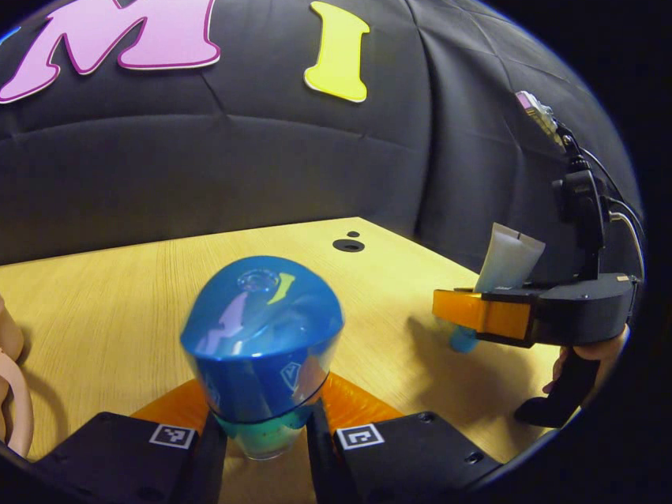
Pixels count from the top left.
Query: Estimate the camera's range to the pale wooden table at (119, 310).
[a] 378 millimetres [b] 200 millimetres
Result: b
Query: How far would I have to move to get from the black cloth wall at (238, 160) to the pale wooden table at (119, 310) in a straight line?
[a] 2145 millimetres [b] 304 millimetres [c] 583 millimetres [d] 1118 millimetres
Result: b
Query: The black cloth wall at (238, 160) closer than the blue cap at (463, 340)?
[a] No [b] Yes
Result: a
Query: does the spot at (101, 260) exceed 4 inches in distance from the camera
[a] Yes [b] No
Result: a
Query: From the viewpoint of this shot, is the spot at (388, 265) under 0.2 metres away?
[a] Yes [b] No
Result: b
